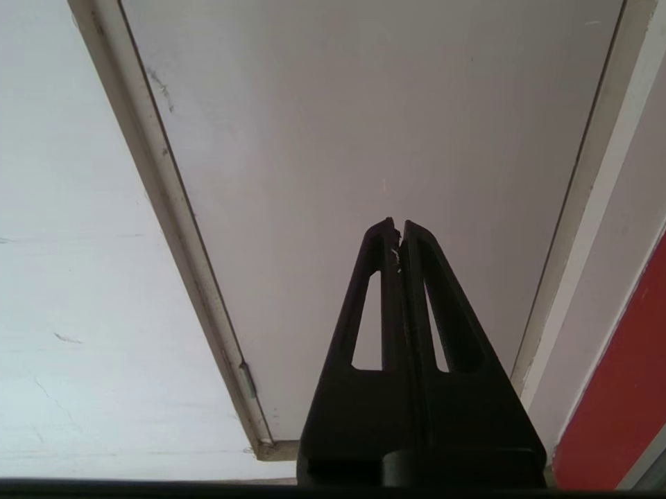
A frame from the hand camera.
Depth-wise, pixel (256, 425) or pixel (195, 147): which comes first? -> pixel (195, 147)
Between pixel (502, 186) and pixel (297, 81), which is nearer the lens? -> pixel (297, 81)
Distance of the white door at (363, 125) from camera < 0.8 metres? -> Yes.
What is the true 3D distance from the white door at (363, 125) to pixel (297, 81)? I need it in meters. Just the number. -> 0.091
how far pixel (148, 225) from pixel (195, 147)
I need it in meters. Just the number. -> 0.126
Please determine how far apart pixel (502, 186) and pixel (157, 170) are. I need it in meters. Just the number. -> 0.445
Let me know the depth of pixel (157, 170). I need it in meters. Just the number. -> 0.583
